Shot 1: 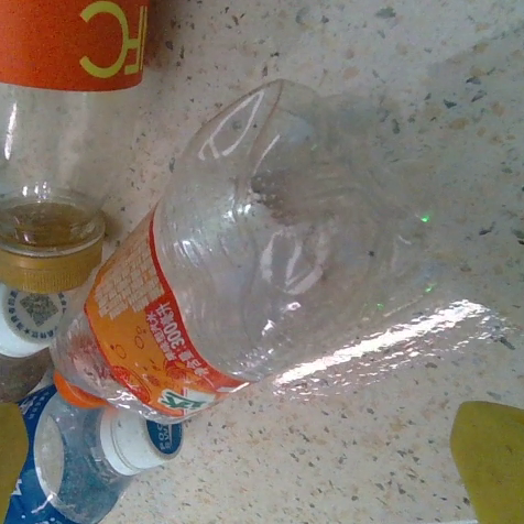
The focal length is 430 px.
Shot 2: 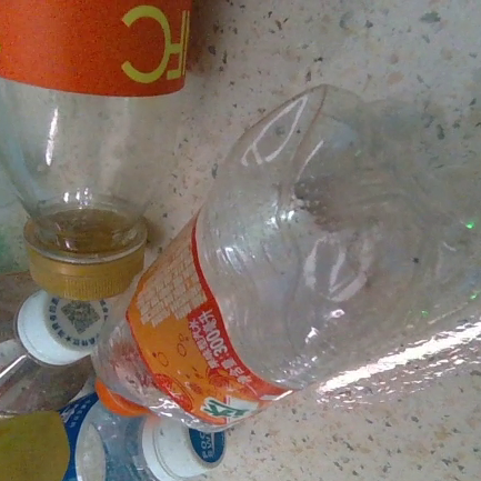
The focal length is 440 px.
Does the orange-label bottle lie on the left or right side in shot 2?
Left
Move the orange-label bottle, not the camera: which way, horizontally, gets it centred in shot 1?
Right
